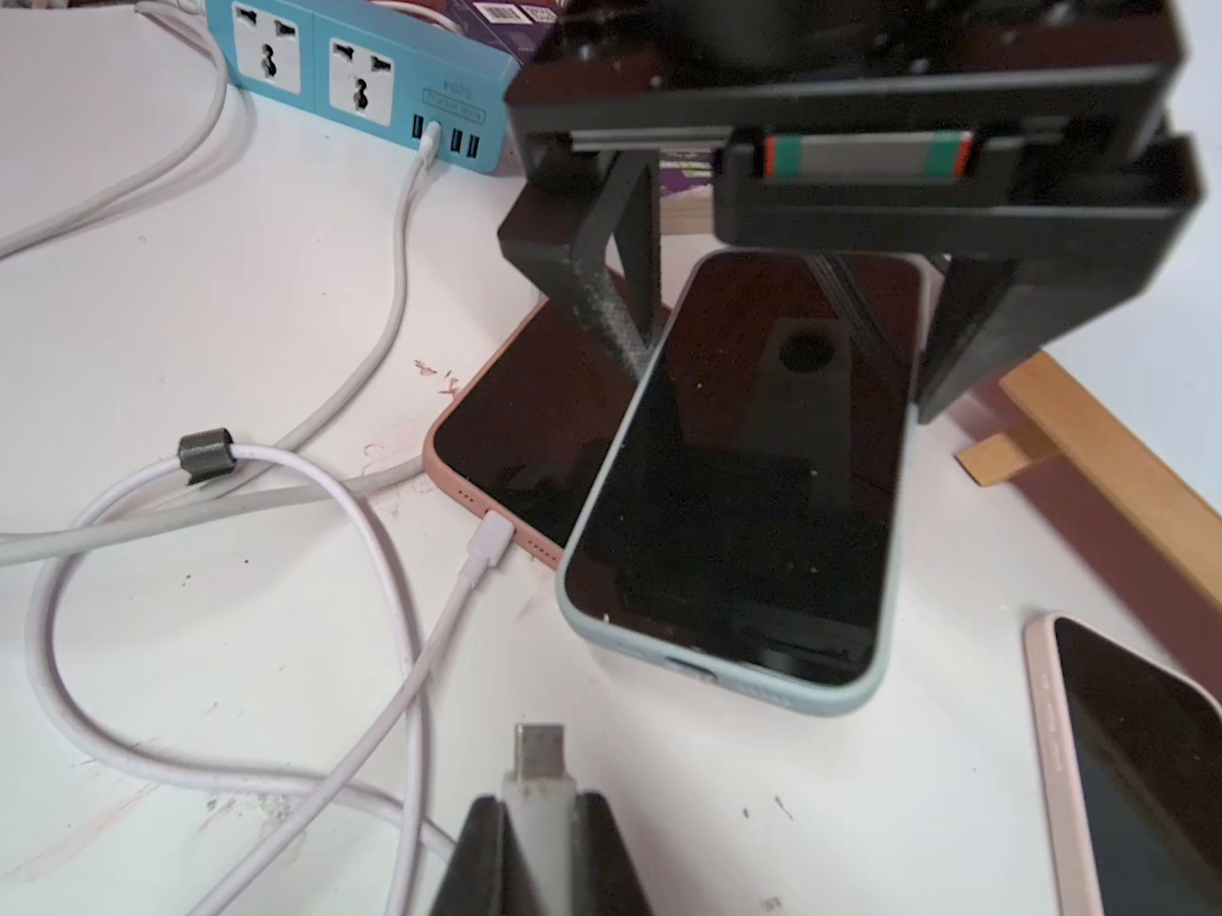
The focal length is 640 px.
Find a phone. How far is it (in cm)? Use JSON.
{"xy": [727, 570], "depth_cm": 14.2}
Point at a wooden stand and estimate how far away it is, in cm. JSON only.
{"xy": [1135, 476], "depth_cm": 23.9}
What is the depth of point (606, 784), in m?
0.17
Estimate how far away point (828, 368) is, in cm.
17.0
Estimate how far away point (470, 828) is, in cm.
8.6
